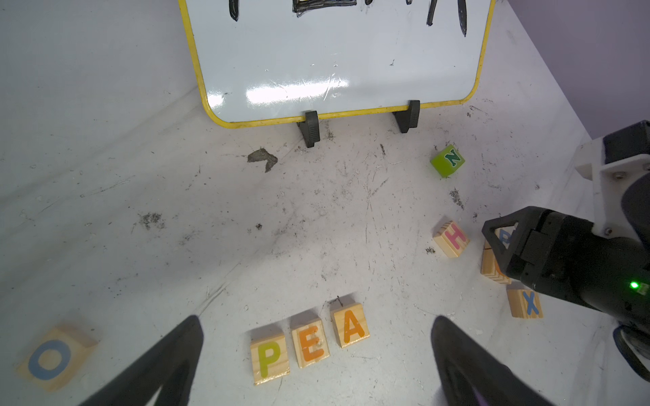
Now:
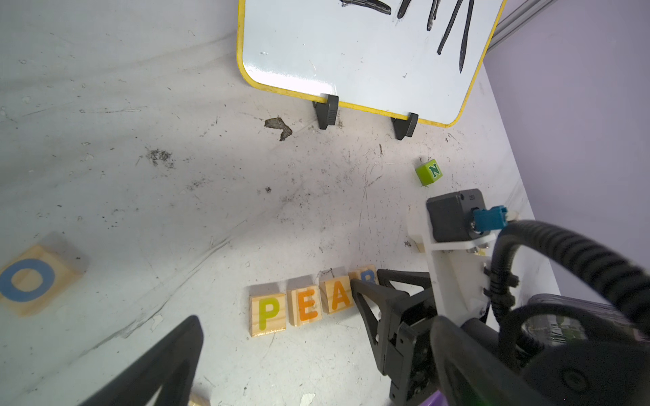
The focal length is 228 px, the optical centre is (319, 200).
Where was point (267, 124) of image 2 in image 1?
[250, 159]
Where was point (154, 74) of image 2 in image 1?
[138, 143]
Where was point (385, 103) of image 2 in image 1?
[375, 100]
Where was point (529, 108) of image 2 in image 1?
[586, 41]
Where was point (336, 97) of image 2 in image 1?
[314, 112]
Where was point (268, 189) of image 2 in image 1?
[259, 225]
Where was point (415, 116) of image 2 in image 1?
[416, 102]
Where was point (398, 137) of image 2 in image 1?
[402, 130]
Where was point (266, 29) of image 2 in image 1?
[224, 69]
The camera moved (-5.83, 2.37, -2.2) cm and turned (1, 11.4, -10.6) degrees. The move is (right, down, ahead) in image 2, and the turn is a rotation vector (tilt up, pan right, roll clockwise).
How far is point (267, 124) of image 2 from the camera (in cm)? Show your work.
In image 1: (250, 159)
Lens distortion: small
Without the rotation = (250, 159) rotated by (-1, -11.4, 10.6) degrees = (207, 143)
Shift in x = 207 - 267 = -60 px
Pixels from centre = 207 - 319 = -112 px
Depth = (focal length · move right - pixels from centre · move ahead) / shift = (228 · (-5.83) - (-112) · (-2.2)) / (-60) = (-1329.24 - 246.4) / (-60) = -1575.64 / (-60) = 26.3 cm
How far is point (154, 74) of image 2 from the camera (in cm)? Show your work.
In image 1: (138, 143)
Lens distortion: small, but non-square pixels can throw off triangulation
Depth ≈ 21.7 cm
